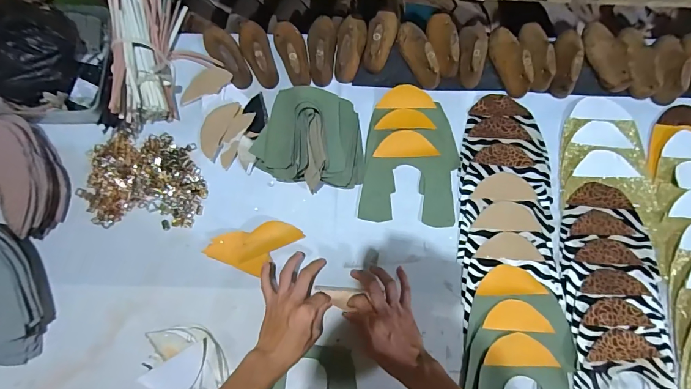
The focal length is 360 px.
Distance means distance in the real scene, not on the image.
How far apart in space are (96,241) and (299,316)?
37.0cm

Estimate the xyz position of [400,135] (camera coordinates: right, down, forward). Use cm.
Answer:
(9.4, -10.1, 61.0)

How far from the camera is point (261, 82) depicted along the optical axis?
644mm

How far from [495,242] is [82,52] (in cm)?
74.8

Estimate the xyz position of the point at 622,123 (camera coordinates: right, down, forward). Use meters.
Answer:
(0.493, -0.126, 0.638)

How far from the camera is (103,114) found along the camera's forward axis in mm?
568

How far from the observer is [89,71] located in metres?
0.58

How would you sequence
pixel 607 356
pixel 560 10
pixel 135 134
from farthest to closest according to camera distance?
pixel 560 10, pixel 135 134, pixel 607 356

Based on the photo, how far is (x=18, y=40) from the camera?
52.4 cm

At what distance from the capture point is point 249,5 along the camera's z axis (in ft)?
2.47

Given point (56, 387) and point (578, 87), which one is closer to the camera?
point (56, 387)

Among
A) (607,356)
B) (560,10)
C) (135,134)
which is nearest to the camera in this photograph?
(607,356)

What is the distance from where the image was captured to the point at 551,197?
605mm

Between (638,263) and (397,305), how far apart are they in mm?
403

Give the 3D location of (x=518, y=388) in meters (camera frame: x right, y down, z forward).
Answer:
(0.257, 0.287, 0.530)

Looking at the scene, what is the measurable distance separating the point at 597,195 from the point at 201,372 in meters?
0.69

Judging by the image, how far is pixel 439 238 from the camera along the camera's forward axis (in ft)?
1.93

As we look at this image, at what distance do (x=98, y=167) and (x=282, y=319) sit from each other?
410 millimetres

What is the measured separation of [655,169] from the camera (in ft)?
2.02

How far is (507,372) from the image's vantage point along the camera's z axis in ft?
1.75

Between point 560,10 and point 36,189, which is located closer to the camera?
point 36,189

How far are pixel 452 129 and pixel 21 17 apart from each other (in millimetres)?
689
